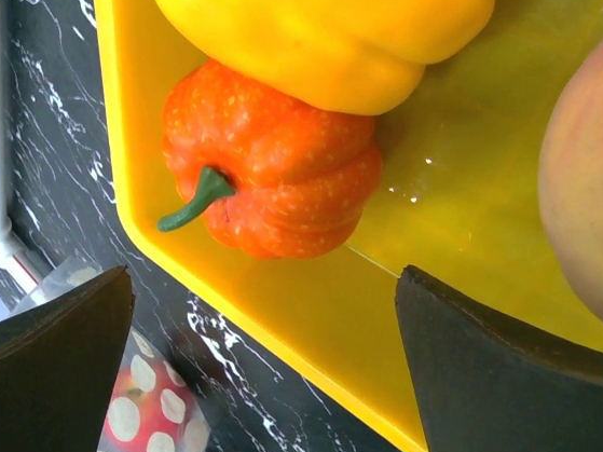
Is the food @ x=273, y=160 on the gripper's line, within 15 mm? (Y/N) N
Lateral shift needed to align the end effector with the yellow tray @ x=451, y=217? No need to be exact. right by 77 mm
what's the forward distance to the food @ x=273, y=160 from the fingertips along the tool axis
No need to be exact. approx. 22 mm
